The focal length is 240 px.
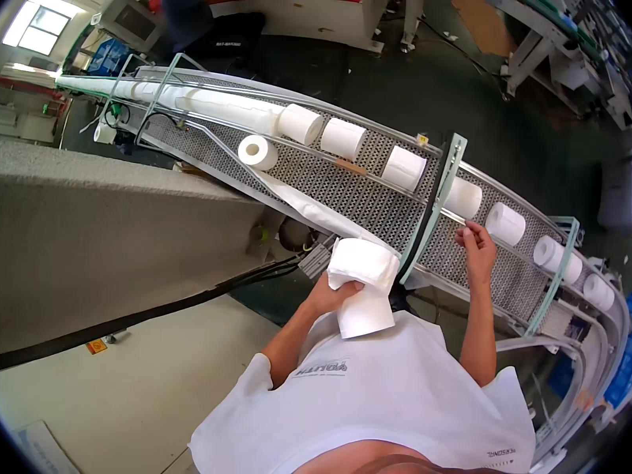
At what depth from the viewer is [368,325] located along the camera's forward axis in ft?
1.32

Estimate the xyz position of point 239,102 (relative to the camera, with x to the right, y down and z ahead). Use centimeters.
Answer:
(-27.1, -47.2, 73.0)

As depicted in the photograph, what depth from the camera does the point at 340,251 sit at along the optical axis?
1.261ft

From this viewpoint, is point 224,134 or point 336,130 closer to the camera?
point 336,130

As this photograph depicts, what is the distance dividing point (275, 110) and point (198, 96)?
0.39 meters

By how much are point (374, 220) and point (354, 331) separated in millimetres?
436

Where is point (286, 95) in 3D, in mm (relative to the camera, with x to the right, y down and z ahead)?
(-106, -514, 774)

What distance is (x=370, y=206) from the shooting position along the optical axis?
30.06 inches

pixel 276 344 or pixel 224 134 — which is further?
pixel 224 134

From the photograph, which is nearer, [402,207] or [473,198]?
[473,198]

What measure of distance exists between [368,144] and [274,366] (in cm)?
68.3

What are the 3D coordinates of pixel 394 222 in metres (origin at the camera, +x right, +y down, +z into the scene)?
(0.250, -0.045, 0.750)

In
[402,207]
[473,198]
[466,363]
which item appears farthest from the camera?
[402,207]

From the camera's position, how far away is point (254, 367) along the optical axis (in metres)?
0.36

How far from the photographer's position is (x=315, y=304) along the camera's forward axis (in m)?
0.44

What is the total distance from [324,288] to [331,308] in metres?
0.04

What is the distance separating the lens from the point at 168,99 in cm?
79.2

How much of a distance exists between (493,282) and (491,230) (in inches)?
8.68

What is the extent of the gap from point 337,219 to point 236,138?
1.709 ft

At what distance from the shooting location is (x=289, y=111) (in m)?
0.68

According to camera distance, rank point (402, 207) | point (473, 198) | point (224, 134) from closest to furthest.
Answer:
point (473, 198), point (402, 207), point (224, 134)

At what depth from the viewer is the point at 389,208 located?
75.0cm

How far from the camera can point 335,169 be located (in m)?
0.77
